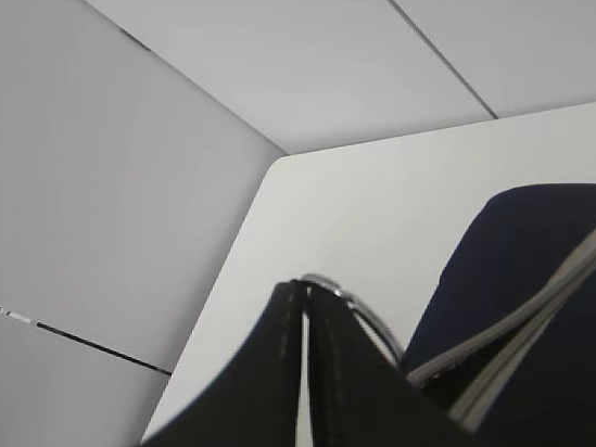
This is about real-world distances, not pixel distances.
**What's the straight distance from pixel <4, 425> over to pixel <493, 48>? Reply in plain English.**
Going straight from pixel <4, 425> to pixel <493, 48> covers 72.5 centimeters.

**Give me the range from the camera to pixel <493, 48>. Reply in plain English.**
The distance from the camera to pixel <493, 48> is 45.5 centimeters.

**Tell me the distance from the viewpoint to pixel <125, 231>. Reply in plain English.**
The camera sees pixel <125, 231> at a depth of 78.1 centimeters.

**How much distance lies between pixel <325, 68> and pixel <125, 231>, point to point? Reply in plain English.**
Pixel <325, 68> and pixel <125, 231> sit about 38.1 centimeters from each other.

